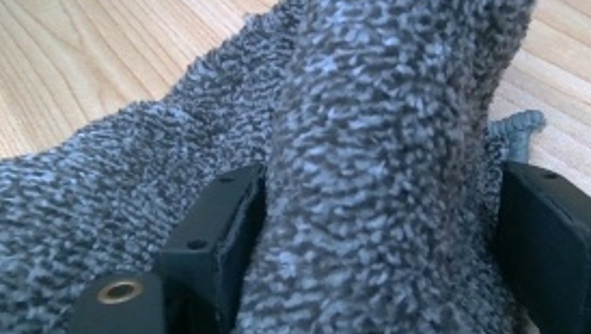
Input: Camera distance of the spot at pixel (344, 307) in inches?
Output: 2.4
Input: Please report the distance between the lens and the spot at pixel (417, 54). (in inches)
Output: 2.9
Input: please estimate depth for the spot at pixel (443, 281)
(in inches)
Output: 2.5
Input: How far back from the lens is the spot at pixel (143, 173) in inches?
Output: 4.2
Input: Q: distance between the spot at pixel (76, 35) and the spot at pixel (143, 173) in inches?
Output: 3.5
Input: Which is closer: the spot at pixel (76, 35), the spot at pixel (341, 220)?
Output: spot at pixel (341, 220)
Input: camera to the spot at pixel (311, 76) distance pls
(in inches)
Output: 2.9
